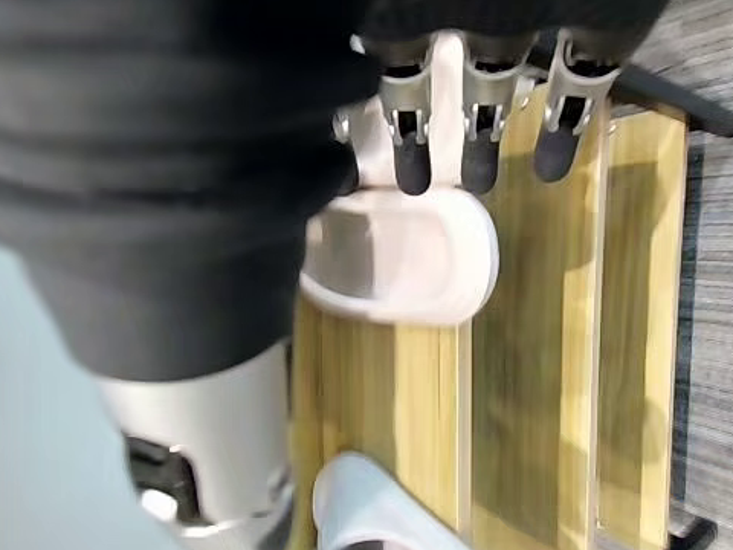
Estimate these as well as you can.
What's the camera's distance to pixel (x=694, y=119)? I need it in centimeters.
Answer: 49.9 centimeters
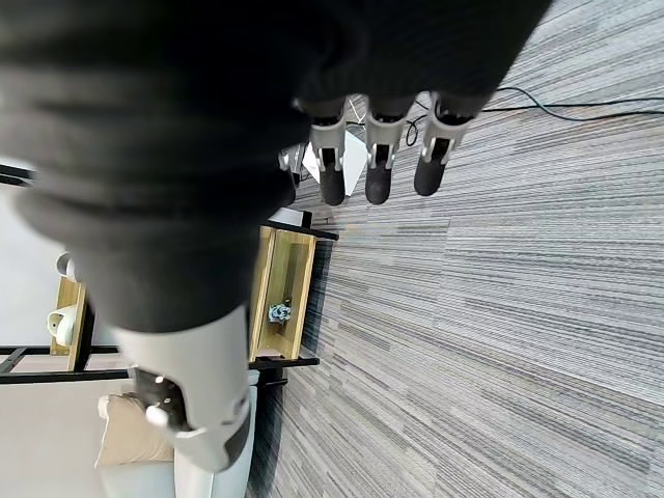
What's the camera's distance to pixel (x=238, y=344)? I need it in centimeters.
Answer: 6.3 centimeters
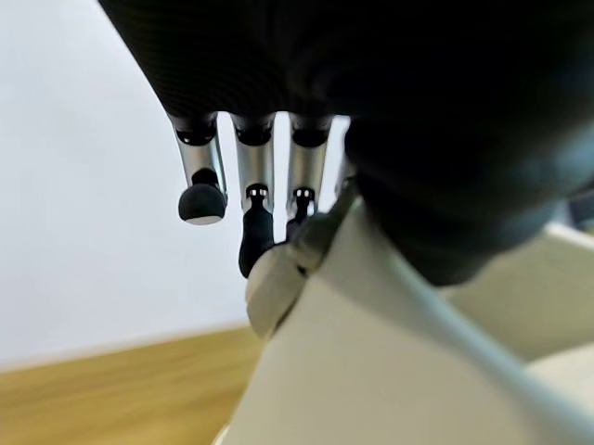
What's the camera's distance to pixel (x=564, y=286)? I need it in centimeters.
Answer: 12.2 centimeters
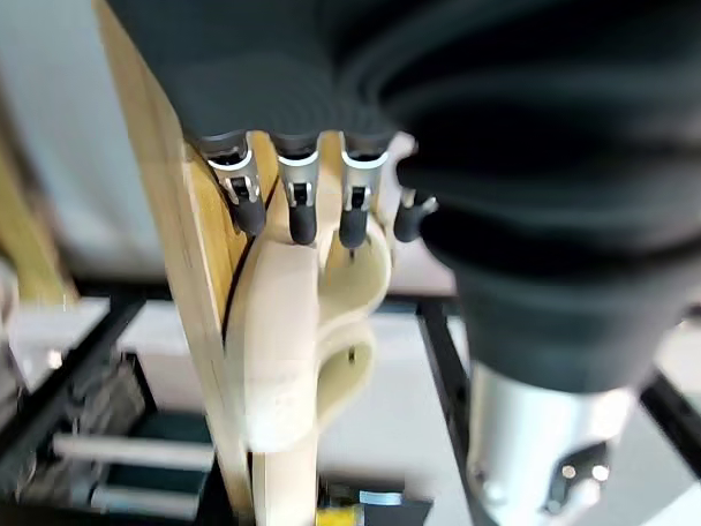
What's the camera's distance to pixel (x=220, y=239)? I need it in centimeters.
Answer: 12.0 centimeters
